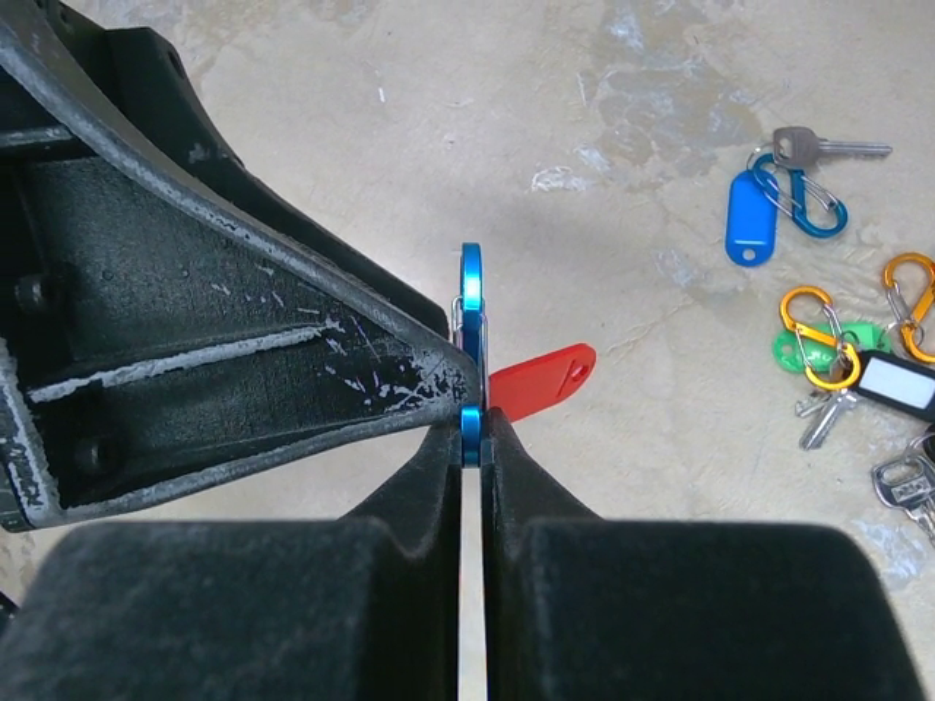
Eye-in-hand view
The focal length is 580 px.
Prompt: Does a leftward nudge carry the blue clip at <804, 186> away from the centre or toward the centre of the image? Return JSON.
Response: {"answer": "toward the centre"}

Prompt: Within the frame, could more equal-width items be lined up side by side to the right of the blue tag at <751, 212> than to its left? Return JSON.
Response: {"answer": "no"}

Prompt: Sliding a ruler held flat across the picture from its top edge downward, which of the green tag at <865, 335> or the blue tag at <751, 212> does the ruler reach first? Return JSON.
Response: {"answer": "the blue tag"}

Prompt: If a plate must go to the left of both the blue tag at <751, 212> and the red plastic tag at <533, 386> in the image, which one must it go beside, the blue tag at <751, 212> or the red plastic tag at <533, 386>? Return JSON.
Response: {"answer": "the red plastic tag"}

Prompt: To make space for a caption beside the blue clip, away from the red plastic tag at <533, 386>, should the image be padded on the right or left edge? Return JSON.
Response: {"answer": "right"}

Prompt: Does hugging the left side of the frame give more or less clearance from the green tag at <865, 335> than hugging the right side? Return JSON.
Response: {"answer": "more"}

